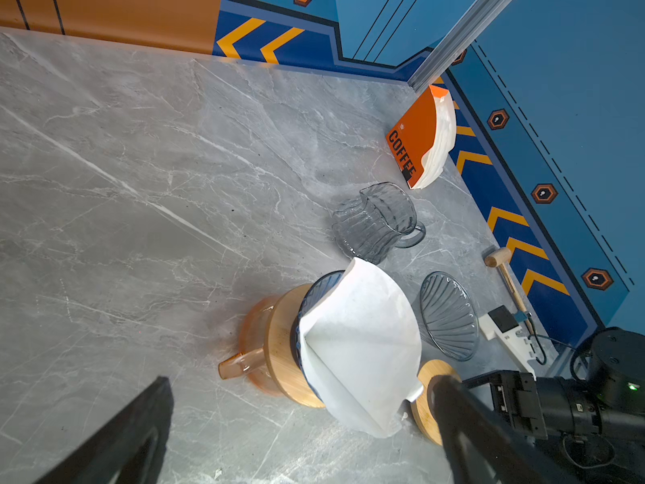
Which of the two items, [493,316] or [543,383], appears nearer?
[543,383]

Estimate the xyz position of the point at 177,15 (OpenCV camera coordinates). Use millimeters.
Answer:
(-219, -318, 388)

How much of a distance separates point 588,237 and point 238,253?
728 millimetres

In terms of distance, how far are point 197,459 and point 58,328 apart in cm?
17.1

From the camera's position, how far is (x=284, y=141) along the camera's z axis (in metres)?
0.450

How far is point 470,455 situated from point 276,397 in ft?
0.860

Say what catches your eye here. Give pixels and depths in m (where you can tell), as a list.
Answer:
- dark glass dripper [318, 288]
- amber carafe [251, 331]: 0.302 m
- white paper coffee filter [360, 348]: 0.234 m

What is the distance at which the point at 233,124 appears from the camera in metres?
0.409

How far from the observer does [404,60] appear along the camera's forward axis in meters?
0.720

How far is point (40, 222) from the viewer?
24.9 cm

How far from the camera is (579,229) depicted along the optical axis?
625 millimetres

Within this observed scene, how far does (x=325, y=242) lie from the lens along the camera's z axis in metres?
0.421

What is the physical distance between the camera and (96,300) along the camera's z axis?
0.253 m

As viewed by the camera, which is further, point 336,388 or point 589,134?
point 589,134

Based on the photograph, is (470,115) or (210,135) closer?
(210,135)

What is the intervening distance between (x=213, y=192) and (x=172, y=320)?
0.158 meters

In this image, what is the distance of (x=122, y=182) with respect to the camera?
0.300m

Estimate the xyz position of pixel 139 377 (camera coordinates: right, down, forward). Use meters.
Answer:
(-0.175, 0.121, 0.250)
